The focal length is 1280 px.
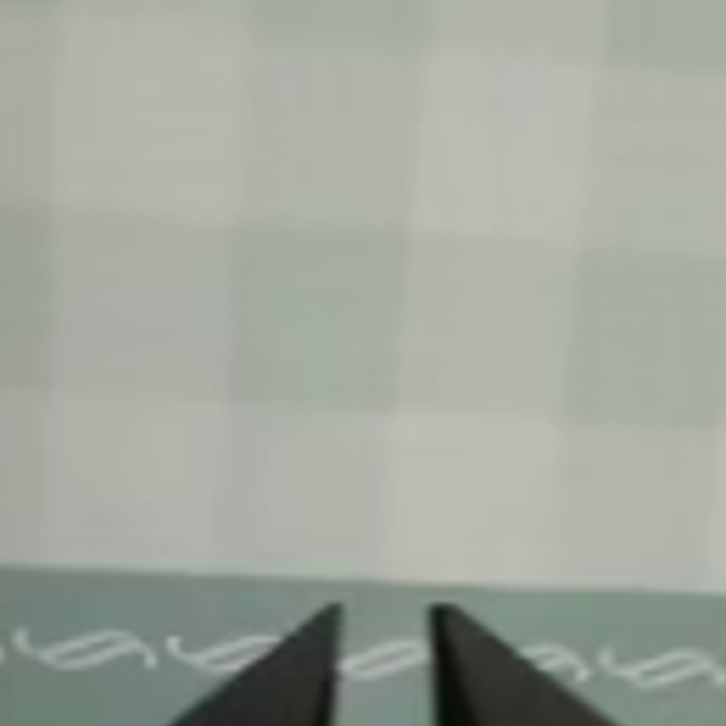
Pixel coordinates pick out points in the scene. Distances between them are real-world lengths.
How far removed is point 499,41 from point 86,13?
93mm

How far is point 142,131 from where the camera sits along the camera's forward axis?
289 mm

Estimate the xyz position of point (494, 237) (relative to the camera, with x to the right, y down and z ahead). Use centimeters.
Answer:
(3.1, -3.0, 30.3)

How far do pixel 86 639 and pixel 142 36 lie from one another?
0.467ft

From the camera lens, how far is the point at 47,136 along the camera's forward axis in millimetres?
287

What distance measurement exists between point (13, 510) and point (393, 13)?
0.476ft

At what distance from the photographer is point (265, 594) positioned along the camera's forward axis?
31.2cm

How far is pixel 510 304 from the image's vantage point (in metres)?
0.306

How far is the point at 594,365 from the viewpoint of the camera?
1.022ft

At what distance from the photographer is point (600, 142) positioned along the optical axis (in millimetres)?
303

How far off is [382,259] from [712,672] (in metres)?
0.138

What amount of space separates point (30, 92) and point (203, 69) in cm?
3.8

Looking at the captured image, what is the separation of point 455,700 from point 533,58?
0.570ft

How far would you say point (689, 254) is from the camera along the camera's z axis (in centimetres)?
31.0

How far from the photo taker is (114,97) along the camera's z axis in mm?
288

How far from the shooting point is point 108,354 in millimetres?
297

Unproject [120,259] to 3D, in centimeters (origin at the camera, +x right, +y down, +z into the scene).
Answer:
(-5.5, -2.4, 29.3)

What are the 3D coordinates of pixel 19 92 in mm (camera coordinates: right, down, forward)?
(-76, -60, 285)
